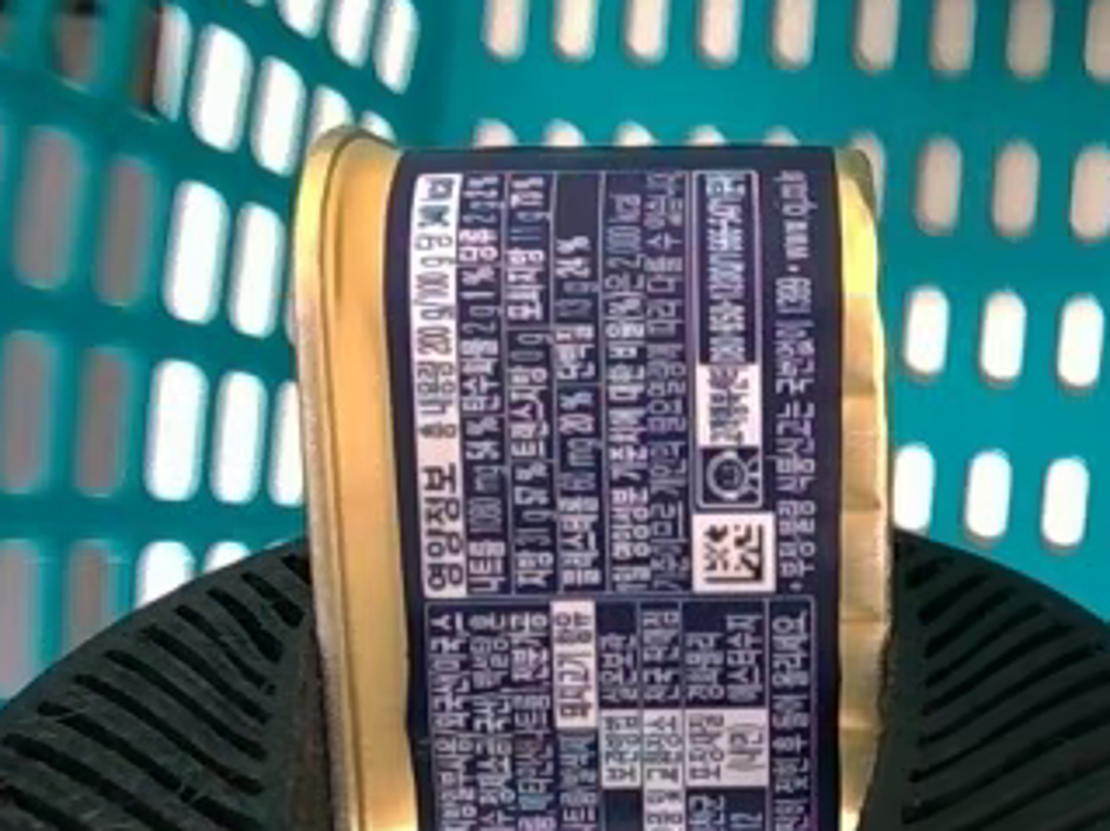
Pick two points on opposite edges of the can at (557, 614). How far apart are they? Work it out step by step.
Physical size ~ 4.8 cm
Opposite edges: (319, 630), (888, 593)
Size in pixels = sqrt((888 - 319)**2 + (630 - 593)**2) = 570 px
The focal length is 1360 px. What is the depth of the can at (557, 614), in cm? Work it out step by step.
Distance = focal length * physical size / size in pixels = 1360 * 4.8 / 570 = 11.5 cm
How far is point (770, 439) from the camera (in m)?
0.113
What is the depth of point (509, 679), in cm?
11.5
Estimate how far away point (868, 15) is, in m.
0.321
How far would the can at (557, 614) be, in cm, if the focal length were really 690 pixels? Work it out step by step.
Distance = focal length * physical size / size in pixels = 690 * 4.8 / 570 = 5.8 cm
